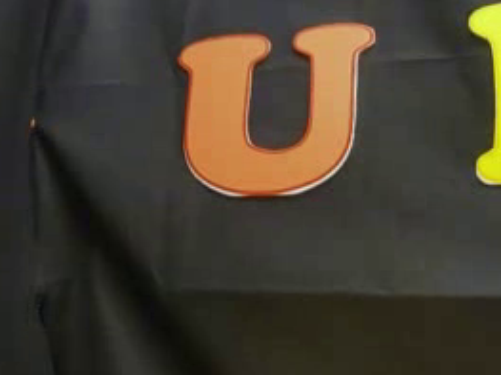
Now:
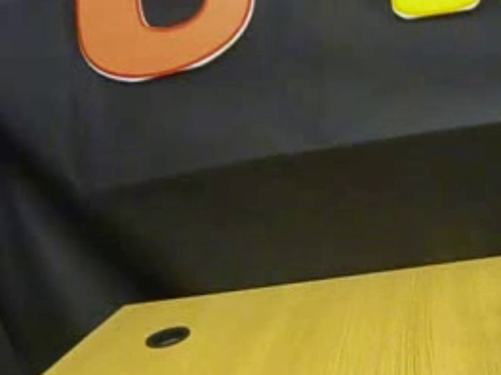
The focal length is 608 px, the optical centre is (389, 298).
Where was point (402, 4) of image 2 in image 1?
[486, 169]
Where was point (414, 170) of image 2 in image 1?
[471, 321]
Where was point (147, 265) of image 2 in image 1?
[211, 368]
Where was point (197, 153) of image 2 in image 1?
[276, 272]
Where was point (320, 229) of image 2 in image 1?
[376, 361]
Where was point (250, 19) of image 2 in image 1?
[346, 158]
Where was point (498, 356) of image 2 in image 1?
out of view
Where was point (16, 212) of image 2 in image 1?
[92, 288]
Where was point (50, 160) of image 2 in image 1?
[136, 249]
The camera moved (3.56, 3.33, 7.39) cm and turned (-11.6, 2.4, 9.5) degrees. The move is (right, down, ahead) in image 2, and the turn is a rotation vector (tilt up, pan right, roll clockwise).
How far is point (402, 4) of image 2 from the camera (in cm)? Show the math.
Same point in image 1: (486, 169)
Lens distortion: too large to triangulate
Estimated depth ≈ 64.4 cm
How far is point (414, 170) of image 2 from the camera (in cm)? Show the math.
Same point in image 1: (471, 321)
Lens distortion: too large to triangulate
Estimated depth ≈ 70.3 cm
